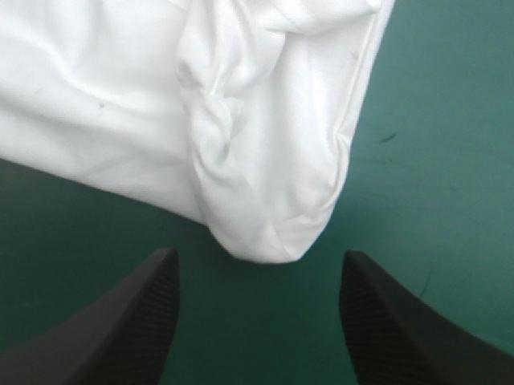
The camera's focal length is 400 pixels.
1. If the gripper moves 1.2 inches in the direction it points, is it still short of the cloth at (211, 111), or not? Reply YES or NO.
YES
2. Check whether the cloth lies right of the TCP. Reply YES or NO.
NO
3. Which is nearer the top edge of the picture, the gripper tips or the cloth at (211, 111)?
The cloth at (211, 111)
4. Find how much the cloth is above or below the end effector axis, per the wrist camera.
Up: 1.7 inches
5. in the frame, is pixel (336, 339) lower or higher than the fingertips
Lower
